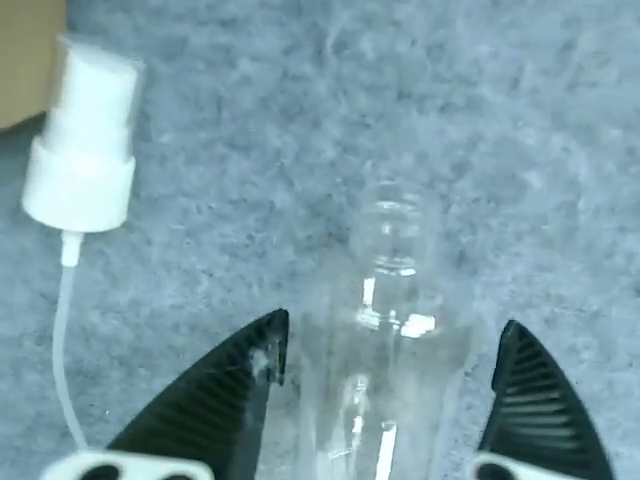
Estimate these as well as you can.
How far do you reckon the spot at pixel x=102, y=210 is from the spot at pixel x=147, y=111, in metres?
0.026 metres
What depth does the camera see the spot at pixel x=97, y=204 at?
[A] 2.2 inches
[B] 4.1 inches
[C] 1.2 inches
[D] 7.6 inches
[B]
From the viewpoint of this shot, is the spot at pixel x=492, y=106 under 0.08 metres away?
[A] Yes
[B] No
[B]
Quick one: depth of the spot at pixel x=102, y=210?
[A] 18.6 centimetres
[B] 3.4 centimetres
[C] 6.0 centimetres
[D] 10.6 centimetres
[D]
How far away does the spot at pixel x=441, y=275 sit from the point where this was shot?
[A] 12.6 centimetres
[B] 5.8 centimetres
[A]
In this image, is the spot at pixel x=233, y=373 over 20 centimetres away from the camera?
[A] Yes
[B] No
[B]
